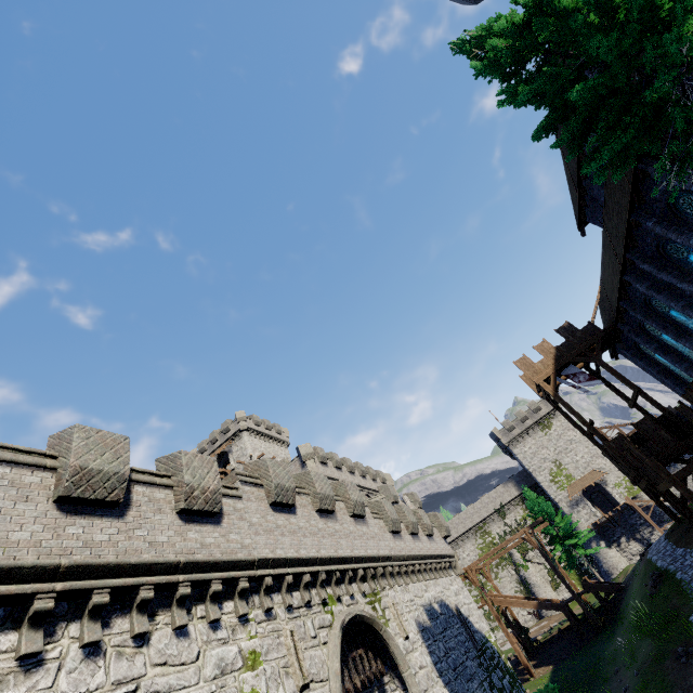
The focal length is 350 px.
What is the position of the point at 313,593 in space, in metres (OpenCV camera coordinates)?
(-1.19, 8.93, 12.50)

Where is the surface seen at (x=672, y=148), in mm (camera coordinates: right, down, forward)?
(8355, -5057, 8867)

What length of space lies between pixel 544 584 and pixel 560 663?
27796 mm

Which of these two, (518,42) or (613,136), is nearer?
(613,136)

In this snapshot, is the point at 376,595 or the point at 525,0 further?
the point at 376,595

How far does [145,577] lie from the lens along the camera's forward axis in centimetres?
799

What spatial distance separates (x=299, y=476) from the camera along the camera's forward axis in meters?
16.4

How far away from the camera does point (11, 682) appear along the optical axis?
18.6 ft

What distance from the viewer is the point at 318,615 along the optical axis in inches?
472

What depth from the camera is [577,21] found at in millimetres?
8648

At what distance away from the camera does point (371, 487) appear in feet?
144

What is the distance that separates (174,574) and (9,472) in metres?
4.34

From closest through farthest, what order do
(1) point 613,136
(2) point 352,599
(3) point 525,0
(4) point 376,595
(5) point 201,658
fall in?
(5) point 201,658 < (1) point 613,136 < (3) point 525,0 < (2) point 352,599 < (4) point 376,595

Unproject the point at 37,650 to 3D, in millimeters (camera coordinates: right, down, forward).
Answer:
(-5350, 5256, 5996)

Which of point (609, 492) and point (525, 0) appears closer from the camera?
point (525, 0)

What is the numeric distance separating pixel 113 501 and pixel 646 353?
106ft

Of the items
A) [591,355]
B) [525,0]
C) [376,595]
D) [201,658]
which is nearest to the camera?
[201,658]

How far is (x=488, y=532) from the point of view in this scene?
180 feet

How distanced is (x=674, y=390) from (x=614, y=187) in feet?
56.0

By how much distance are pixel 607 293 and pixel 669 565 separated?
1679cm

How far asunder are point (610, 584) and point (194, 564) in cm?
3555

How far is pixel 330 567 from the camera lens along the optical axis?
13578 millimetres

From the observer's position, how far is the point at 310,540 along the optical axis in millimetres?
13570
